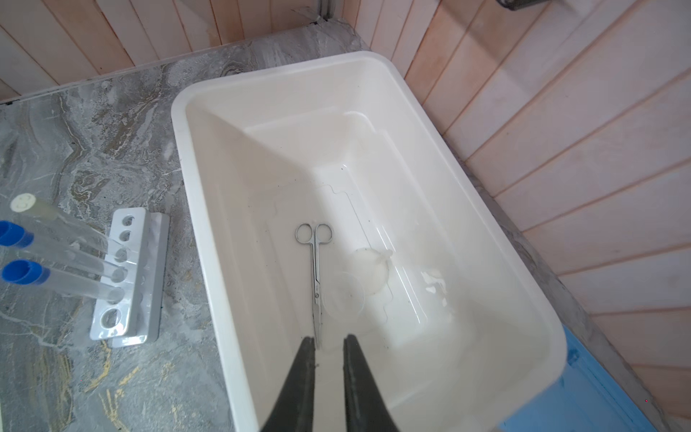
In this image, the scissors sits on the gripper's left.
Along the gripper's pointing direction, the scissors lies ahead of the fingertips by 24.4 cm.
